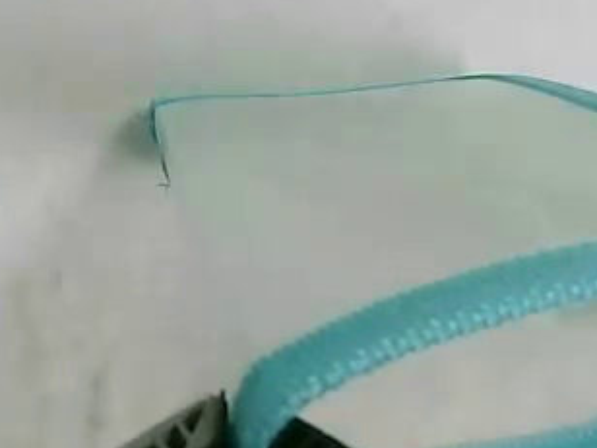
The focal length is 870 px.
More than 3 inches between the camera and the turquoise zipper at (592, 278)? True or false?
True
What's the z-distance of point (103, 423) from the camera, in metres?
About 0.294 metres.
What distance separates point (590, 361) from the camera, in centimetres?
Its depth is about 32.5 centimetres.
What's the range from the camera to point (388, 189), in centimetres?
Maybe 28.9 centimetres.
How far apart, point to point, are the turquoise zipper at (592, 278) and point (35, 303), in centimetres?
That's roughly 21.1 centimetres.
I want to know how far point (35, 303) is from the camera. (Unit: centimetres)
It's 29.8 centimetres away.
